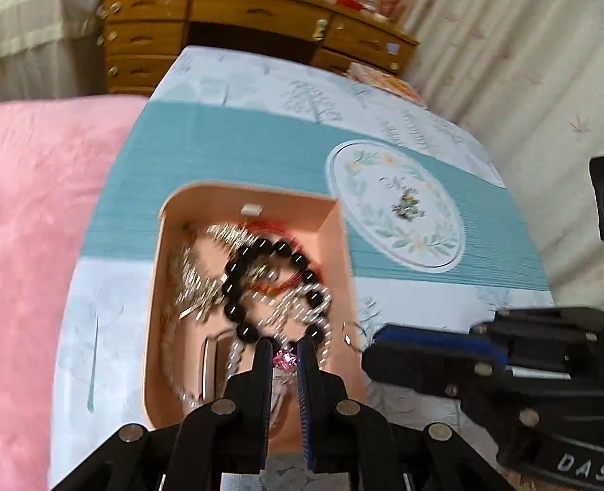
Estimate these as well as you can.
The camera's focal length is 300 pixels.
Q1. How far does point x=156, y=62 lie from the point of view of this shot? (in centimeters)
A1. 91

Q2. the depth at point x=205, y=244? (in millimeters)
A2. 229

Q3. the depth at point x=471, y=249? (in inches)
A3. 14

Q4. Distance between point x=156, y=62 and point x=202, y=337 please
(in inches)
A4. 46

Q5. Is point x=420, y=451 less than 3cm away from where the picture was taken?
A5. no

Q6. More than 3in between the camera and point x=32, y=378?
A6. yes

